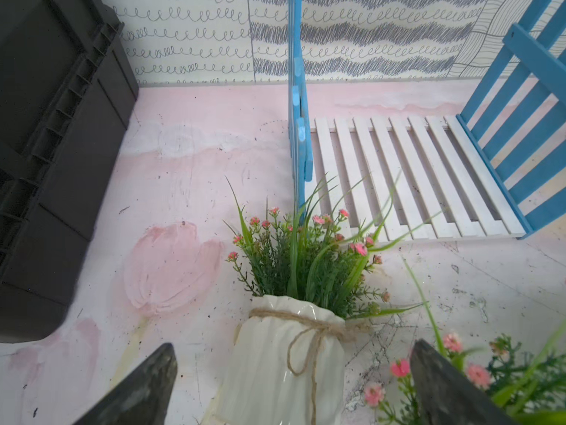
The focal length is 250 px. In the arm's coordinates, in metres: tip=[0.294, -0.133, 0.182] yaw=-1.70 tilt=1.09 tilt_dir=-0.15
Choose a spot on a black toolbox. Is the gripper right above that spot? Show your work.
Black toolbox: at (41, 88)
Going straight down, the gripper lands at: (289, 378)
Offset right in the image ≈ -0.245 m
Offset up in the image ≈ 0.220 m
Image right, in the arm's axes = (cos(yaw), sin(yaw)) = (cos(-1.70), sin(-1.70)) = (-0.129, -0.992)
Image up, in the arm's axes = (-sin(yaw), cos(yaw)) = (0.992, -0.129)
Move = offset right * image right + offset up * image up = -0.245 * (-0.129, -0.992) + 0.220 * (0.992, -0.129) = (0.250, 0.215) m
Goal = tip + move = (0.294, -0.133) + (0.250, 0.215) = (0.544, 0.082) m
Length of the move = sqrt(0.250^2 + 0.215^2) = 0.330 m
Lined up (within 0.02 m)? 0.330 >= 0.02, so no
